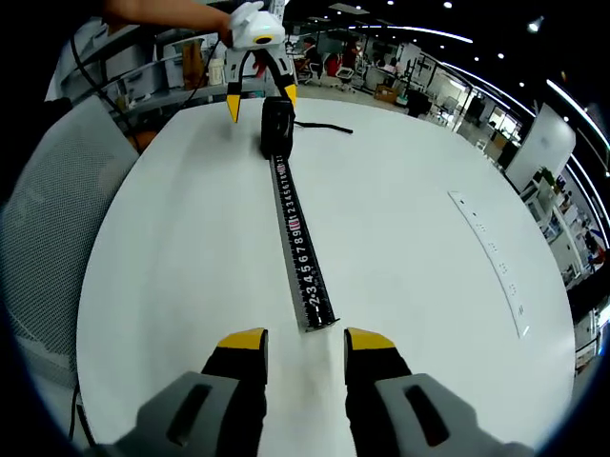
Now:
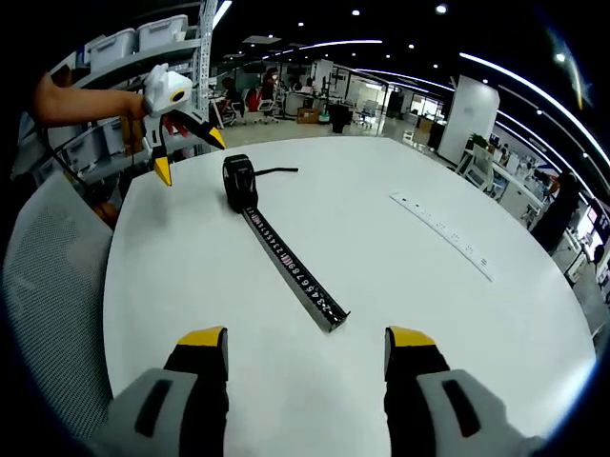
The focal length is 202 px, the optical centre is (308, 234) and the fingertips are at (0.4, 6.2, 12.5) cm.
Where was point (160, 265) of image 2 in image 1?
[166, 197]
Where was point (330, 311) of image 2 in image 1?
[317, 307]
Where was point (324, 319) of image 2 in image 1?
[304, 315]
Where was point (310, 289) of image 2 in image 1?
[305, 270]
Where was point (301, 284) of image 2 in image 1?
[298, 259]
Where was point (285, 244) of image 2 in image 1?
[299, 205]
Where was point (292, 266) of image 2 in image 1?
[297, 233]
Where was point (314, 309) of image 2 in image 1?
[298, 297]
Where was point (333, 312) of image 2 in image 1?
[320, 310]
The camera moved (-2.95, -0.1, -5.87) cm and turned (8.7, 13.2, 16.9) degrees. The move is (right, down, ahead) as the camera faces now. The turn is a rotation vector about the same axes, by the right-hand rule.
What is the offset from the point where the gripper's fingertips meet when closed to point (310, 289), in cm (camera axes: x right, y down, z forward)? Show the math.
Same point in image 1: (305, 270)
Lens distortion: small
Without the rotation = (305, 270) rotated by (-8.7, -13.2, -16.9) degrees = (273, 310)
Disparity in x = 273 - 310 = -37 px
Pixels from centre = 273 - 308 = -35 px
Depth = (focal length * move right - pixels from centre * move ahead) / disparity = (202 * (-2.95) - (-35) * (-5.87)) / (-37) = (-595.9 - 205.45) / (-37) = -801.35 / (-37) = 21.7 cm
Right of the camera ≈ 0.2 cm
Down from the camera ≈ 6.1 cm
Offset = (right, down, depth) - fingertips = (0.2, 6.1, 21.7) - (0.4, 6.2, 12.5) = (-0.2, -0.1, 9.2) cm
Between the fingers? no
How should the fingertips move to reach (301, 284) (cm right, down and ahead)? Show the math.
Same point in image 1: (298, 259)
Lens distortion: small
Without the rotation = (298, 259) rotated by (-8.7, -13.2, -16.9) degrees = (263, 301)
Disparity in x = 263 - 301 = -38 px
Pixels from centre = 263 - 308 = -45 px
Depth = (focal length * move right - pixels from centre * move ahead) / disparity = (202 * (-2.95) - (-45) * (-5.87)) / (-38) = (-595.9 - 264.15) / (-38) = -860.05 / (-38) = 22.6 cm
Right of the camera = (x - centre x) * depth / focal length = (301 - 308) * 22.6 / 202 = -0.8 cm
Down from the camera = (y - centre y) * depth / focal length = (284 - 234) * 22.6 / 202 = 5.6 cm
Offset = (right, down, depth) - fingertips = (-0.8, 5.6, 22.6) - (0.4, 6.2, 12.5) = (-1.2, -0.6, 10.1) cm
Between the fingers? no
